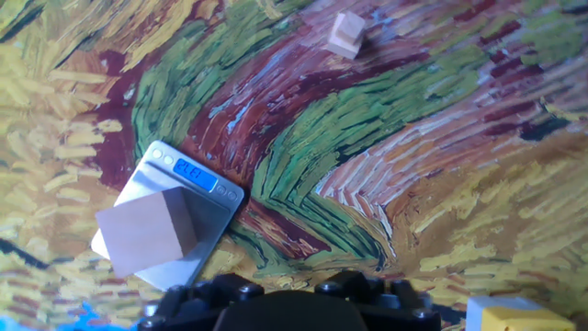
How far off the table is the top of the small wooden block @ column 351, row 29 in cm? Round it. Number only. 5
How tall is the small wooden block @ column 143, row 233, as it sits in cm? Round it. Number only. 8
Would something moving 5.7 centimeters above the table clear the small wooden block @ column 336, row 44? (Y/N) Y
